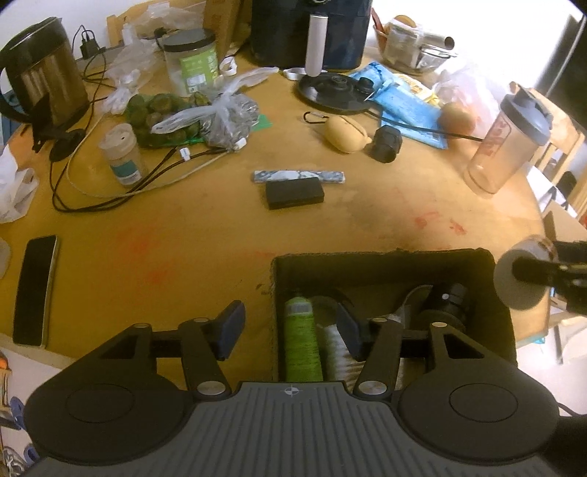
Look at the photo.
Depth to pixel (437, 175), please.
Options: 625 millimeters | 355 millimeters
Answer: 355 millimeters
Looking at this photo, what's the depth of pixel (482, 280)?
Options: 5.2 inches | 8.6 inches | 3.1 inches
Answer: 8.6 inches
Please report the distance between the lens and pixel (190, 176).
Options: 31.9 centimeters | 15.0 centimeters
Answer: 31.9 centimeters
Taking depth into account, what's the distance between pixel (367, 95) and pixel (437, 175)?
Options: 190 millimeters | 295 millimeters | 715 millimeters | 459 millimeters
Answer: 190 millimeters
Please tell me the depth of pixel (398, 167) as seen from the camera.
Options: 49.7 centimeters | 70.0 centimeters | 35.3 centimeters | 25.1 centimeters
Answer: 35.3 centimeters
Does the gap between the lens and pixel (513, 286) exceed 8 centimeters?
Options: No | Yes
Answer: Yes
